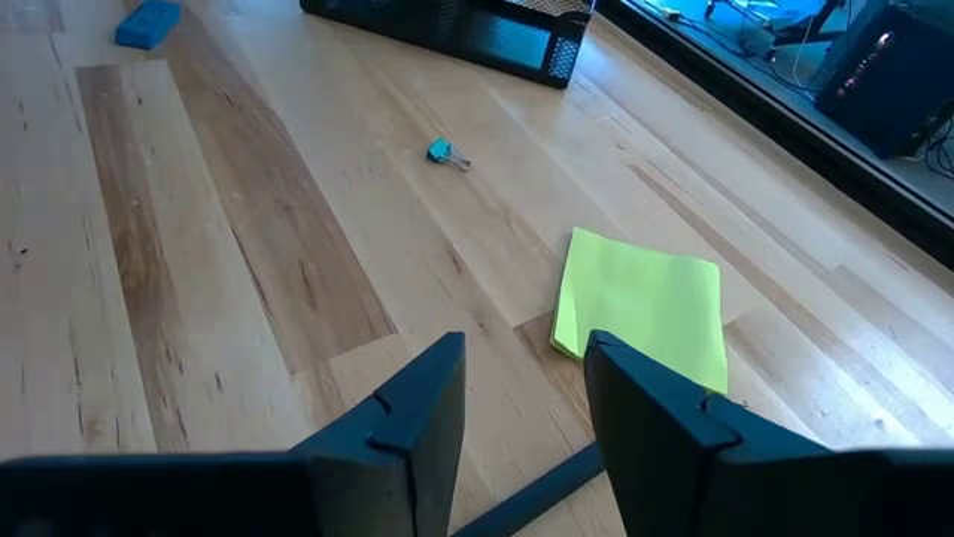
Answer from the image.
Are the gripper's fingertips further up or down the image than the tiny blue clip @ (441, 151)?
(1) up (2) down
2
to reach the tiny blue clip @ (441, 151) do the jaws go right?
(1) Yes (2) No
2
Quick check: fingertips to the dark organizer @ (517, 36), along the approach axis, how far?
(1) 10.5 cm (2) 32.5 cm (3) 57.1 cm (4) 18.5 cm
2
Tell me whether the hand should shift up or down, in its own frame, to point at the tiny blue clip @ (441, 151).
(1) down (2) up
2
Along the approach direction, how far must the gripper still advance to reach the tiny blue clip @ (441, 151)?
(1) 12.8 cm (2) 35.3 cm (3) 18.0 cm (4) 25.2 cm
3
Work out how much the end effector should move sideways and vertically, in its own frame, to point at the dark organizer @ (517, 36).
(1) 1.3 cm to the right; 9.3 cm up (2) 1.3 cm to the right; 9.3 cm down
1
